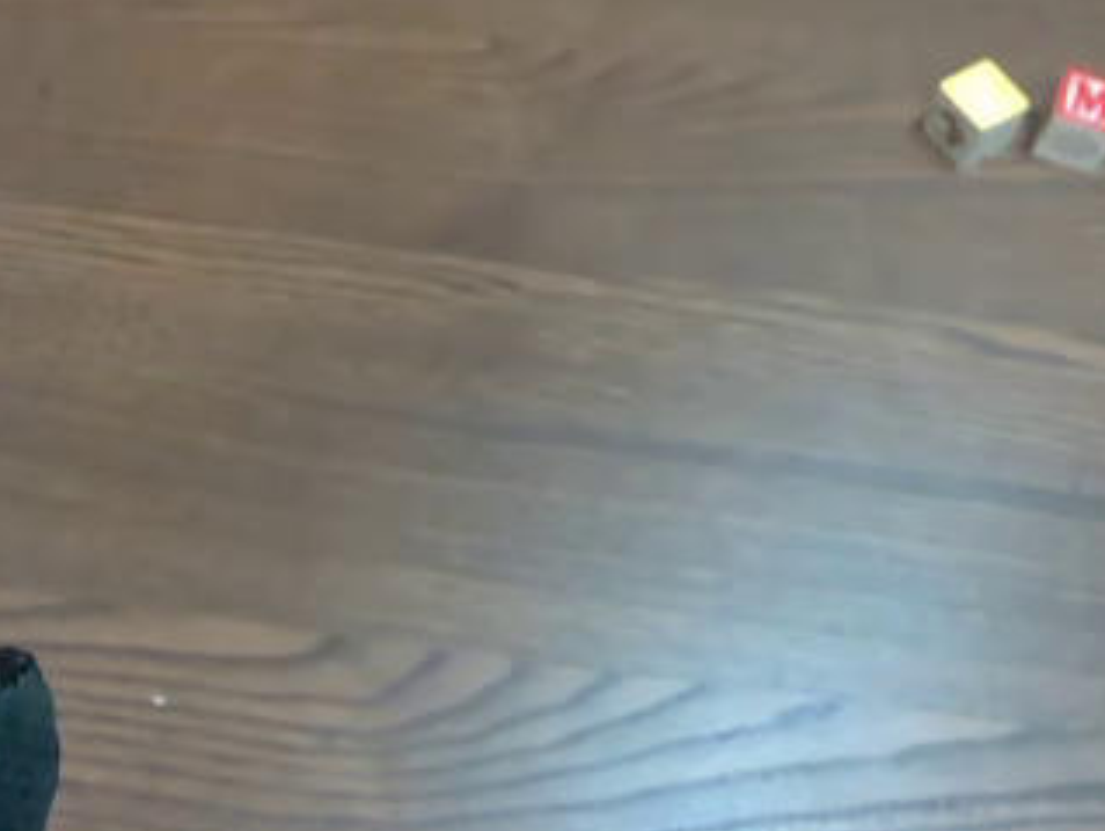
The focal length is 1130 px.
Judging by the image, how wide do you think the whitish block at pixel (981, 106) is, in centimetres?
4.0 cm.
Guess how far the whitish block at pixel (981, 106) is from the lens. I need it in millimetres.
493 mm.
